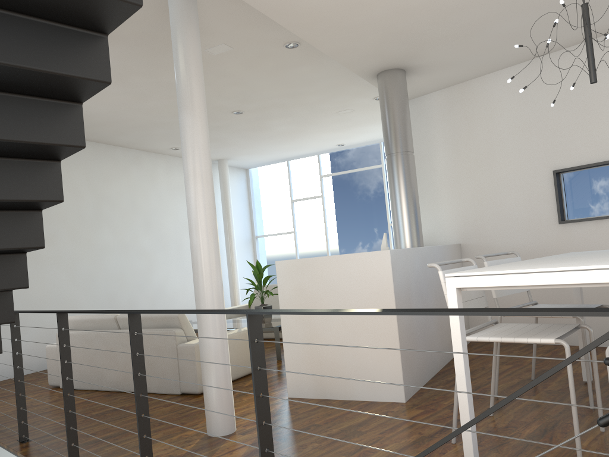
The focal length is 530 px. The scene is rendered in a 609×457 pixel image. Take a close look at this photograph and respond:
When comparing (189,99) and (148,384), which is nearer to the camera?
(189,99)

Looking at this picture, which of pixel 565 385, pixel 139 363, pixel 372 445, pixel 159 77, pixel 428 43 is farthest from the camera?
pixel 159 77

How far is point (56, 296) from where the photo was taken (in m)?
5.41

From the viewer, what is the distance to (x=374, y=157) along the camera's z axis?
7.66 m

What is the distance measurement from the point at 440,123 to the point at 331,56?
4.78 feet

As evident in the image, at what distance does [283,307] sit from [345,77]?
2.40m

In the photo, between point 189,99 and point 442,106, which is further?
point 442,106

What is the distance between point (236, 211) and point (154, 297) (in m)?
2.23

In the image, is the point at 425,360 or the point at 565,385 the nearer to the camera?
the point at 565,385

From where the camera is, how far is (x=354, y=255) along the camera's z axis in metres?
3.02

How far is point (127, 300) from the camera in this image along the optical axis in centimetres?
621

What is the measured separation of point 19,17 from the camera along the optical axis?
1.60 meters

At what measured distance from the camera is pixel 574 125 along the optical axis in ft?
12.7

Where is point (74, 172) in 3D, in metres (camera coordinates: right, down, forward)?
(-2.51, -0.76, 5.75)

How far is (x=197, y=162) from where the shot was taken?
2.67 meters

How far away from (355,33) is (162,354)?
2475 mm

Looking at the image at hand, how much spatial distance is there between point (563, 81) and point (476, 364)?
2.18 m

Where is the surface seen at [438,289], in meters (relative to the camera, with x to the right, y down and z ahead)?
(0.95, 0.34, 3.75)

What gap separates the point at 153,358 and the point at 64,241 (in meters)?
2.51

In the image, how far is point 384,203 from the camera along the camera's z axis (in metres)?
7.60

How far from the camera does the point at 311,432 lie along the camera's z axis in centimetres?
255

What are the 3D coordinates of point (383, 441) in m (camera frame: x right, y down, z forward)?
(0.35, 0.88, 2.34)

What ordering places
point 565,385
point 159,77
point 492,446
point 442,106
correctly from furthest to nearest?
point 442,106 > point 159,77 > point 565,385 > point 492,446
